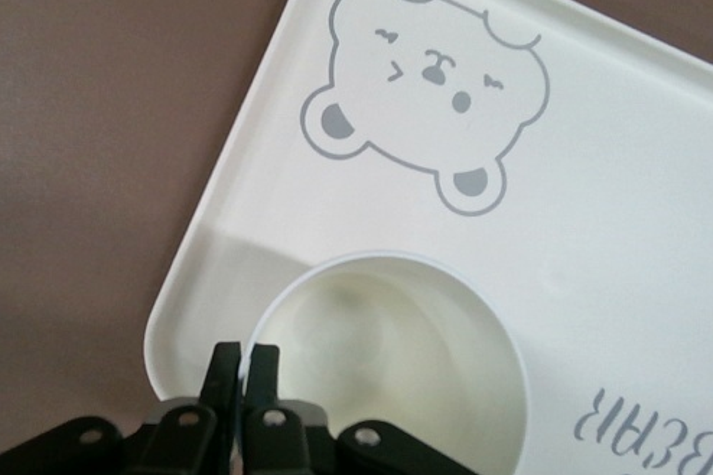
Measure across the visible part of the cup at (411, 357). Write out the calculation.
Actual span ≈ 9.0 cm
Edge pixels: (271, 314), (526, 393)
Apparent span = √((526 − 271)² + (393 − 314)²) = 267 px
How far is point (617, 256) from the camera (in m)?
0.241
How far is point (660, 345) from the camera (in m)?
0.239
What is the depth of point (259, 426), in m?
0.116
